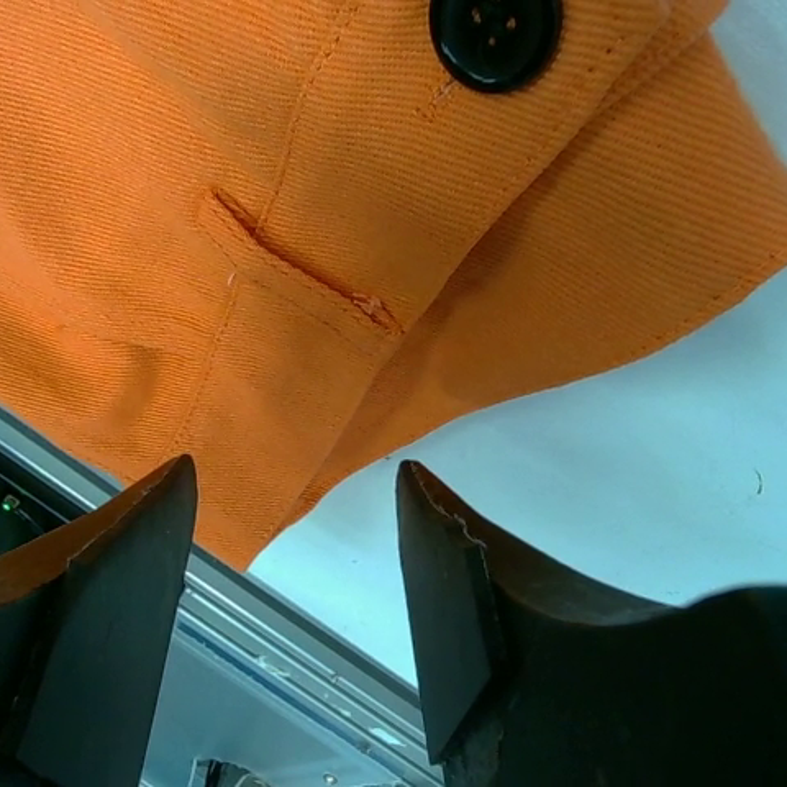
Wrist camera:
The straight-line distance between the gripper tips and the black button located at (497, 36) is 95 mm.
